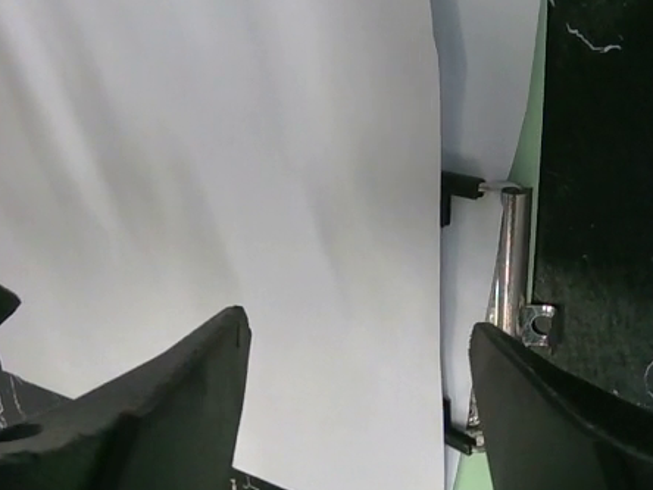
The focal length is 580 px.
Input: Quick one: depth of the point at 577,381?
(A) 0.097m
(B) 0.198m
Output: A
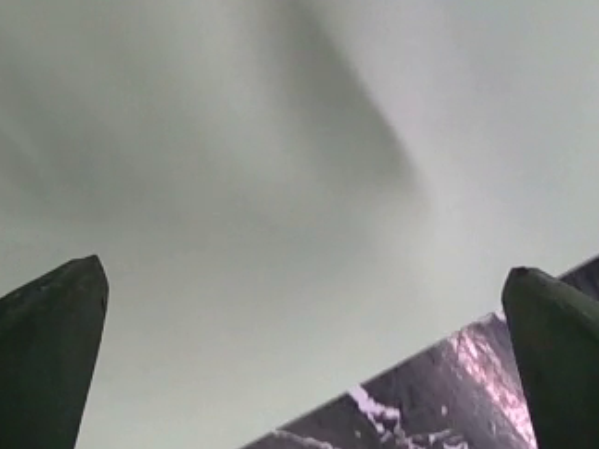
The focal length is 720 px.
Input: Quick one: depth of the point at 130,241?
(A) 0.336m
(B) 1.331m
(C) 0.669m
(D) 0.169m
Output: D
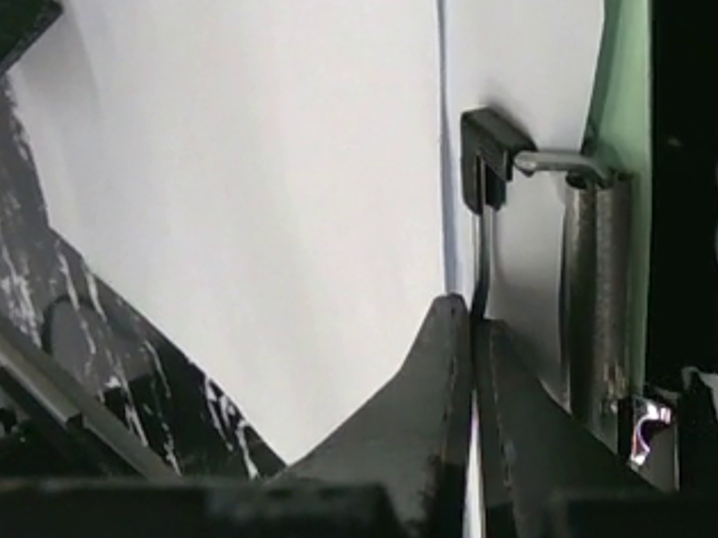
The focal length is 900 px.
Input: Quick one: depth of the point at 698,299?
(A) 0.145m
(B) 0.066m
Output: A
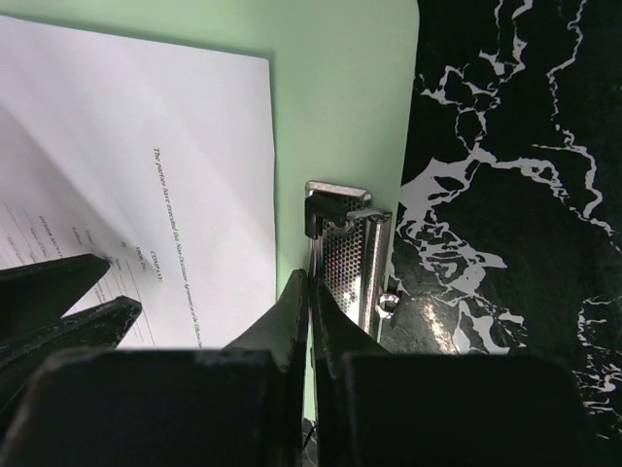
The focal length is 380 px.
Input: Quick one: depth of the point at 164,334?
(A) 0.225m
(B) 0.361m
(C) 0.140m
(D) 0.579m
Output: A
